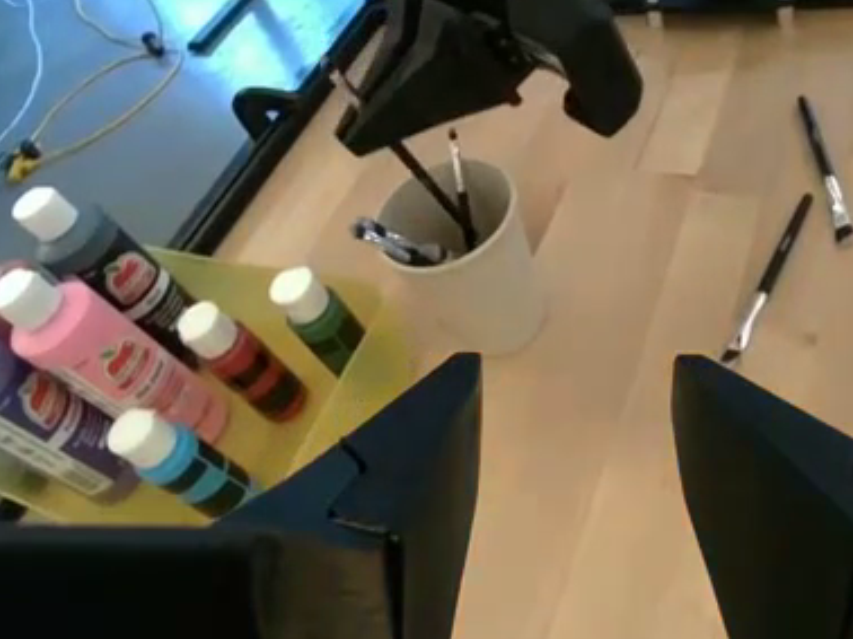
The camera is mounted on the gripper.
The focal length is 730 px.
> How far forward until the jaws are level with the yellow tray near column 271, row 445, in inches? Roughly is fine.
12 inches
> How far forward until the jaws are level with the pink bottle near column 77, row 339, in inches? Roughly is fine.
10 inches
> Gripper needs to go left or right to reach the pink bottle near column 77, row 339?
Left
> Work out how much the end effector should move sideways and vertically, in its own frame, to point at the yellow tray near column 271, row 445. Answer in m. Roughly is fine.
Left 0.16 metres, down 0.22 metres
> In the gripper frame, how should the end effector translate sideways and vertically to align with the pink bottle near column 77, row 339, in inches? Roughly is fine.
Left 10 inches, down 5 inches
